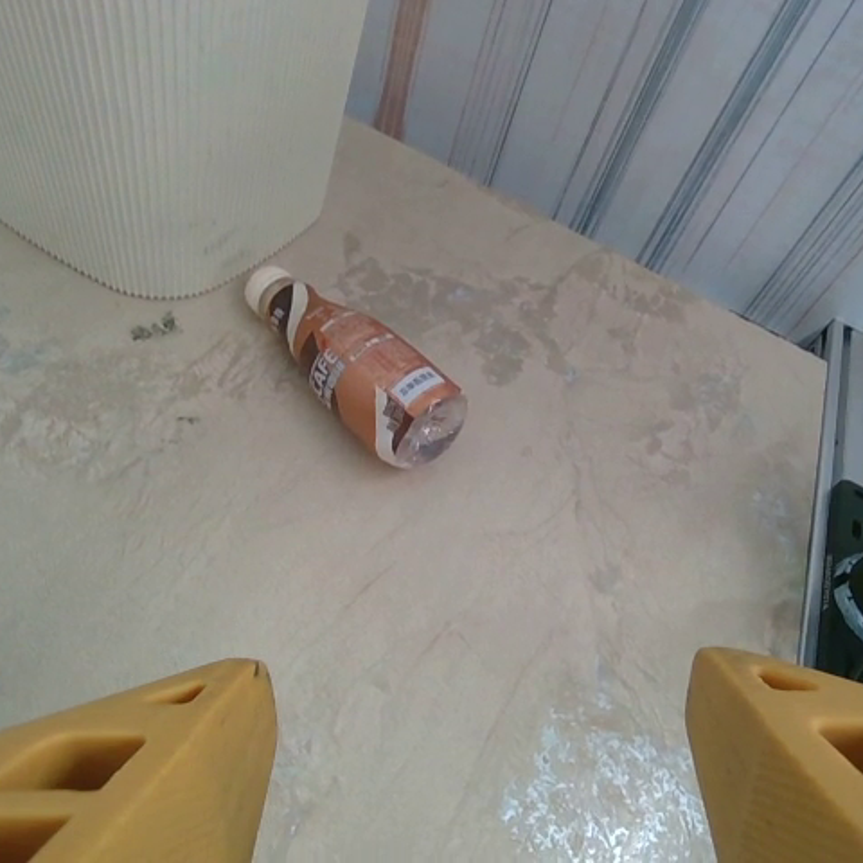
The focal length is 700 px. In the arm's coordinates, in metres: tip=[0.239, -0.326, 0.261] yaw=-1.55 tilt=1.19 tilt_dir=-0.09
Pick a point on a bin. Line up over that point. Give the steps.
Bin: pixel (153, 126)
Spot straight below the gripper: below the picture
Error right in the picture ≈ -0.132 m
Error up in the picture ≈ 0.292 m
Picture right, in the arm's axes = (cos(yaw), sin(yaw)) = (cos(-1.55), sin(-1.55)) = (0.021, -1.000)
Picture up, in the arm's axes = (-sin(yaw), cos(yaw)) = (1.000, 0.021)
Move = error right × picture right + error up × picture up = -0.132 × (0.021, -1.000) + 0.292 × (1.000, 0.021) = (0.289, 0.138) m
Goal = tip + move = (0.239, -0.326) + (0.289, 0.138) = (0.528, -0.188) m
Distance to move = √(0.289² + 0.138²) = 0.320 m
Lined up already (within 0.02 m)? 0.320 ≥ 0.02, so no
